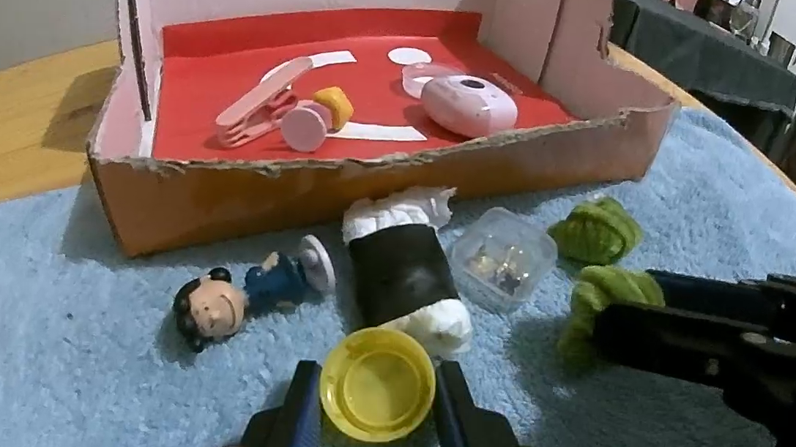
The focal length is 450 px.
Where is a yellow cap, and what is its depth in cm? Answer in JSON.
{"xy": [378, 375], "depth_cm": 11.5}
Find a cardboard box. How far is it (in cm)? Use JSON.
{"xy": [537, 2], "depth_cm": 28.2}
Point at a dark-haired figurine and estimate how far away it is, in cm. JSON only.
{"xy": [212, 309], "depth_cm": 12.5}
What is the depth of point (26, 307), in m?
0.130
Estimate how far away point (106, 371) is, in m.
0.121
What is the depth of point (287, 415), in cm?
9.4
